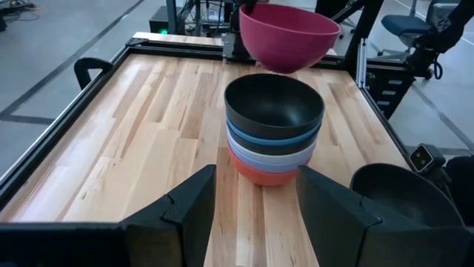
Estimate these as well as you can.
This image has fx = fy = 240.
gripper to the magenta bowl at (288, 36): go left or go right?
Right.
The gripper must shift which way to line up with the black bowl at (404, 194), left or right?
Right.
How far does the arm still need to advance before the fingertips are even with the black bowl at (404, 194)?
About 24.3 centimeters.
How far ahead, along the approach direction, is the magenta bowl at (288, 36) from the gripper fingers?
About 23.1 centimeters.
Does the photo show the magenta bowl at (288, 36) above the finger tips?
Yes.
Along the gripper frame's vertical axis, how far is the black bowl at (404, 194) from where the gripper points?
17.2 centimeters down.
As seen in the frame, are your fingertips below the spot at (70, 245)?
No.
